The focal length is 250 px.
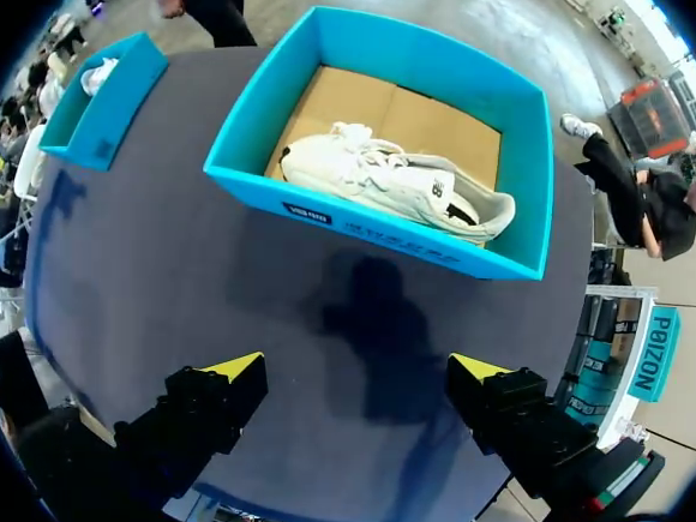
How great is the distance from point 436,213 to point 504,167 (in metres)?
0.214

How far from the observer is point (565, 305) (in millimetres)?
361

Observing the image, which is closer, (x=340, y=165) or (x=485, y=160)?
(x=340, y=165)

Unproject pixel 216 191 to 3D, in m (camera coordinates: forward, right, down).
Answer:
(0.345, -0.205, -0.108)

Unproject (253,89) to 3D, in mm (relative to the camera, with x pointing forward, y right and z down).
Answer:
(218, -106, -189)

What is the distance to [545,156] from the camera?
9.15 inches

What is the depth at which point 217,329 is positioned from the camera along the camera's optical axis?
33.6 cm

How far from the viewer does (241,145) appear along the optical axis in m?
0.249

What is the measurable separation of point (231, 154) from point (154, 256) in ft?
0.817

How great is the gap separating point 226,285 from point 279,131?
0.241 meters

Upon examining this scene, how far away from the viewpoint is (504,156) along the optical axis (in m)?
0.341

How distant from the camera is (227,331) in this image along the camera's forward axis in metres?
0.336

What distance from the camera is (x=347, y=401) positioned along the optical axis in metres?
0.338

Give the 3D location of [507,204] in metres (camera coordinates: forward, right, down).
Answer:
(0.235, 0.175, -0.064)

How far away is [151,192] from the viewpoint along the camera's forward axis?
340 mm

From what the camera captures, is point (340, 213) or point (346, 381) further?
point (346, 381)

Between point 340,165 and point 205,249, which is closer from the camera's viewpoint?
point 340,165

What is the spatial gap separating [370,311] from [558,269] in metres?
0.379

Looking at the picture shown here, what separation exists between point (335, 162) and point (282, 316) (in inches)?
8.48

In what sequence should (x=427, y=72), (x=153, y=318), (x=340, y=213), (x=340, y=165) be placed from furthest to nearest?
1. (x=153, y=318)
2. (x=427, y=72)
3. (x=340, y=165)
4. (x=340, y=213)

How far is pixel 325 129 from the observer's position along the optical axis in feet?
1.149

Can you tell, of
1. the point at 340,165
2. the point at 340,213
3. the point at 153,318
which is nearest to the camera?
the point at 340,213

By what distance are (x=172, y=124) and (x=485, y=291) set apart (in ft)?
2.094
